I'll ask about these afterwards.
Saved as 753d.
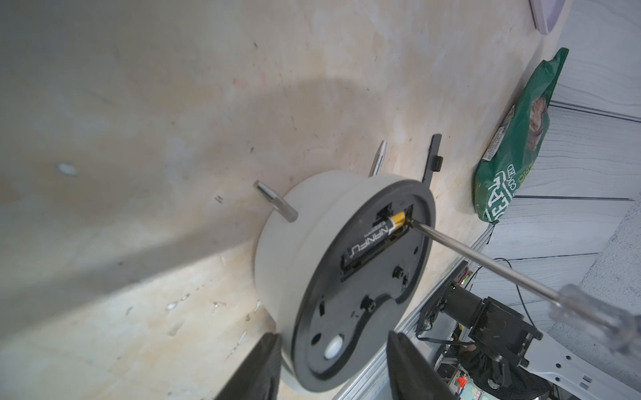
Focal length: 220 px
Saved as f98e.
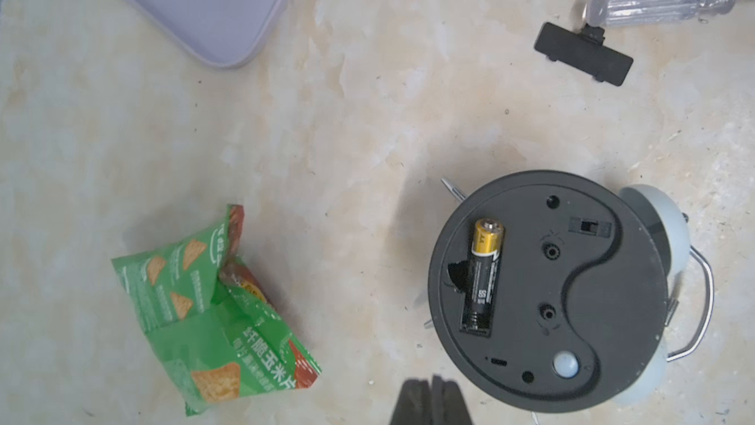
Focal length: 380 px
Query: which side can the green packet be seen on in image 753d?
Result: right
